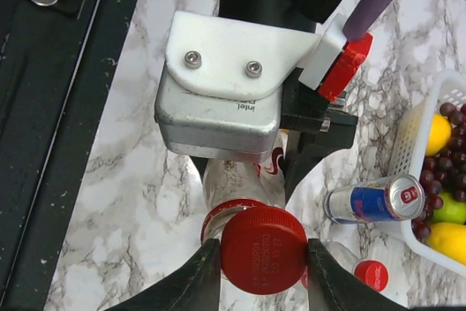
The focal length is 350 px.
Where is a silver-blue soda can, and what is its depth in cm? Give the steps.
Pixel: (392, 197)
Opposite edges: (372, 181), (377, 221)
Apparent size = √((377 − 372)² + (221 − 181)²) = 40 px
True size ≈ 4.6 cm
Depth = focal length × true size / apparent size = 350 × 4.6 / 40 = 40.2 cm
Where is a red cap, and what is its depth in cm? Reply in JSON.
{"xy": [264, 243], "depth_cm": 14.1}
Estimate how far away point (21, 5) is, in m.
0.356
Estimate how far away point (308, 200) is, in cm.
48.2
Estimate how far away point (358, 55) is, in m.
0.099
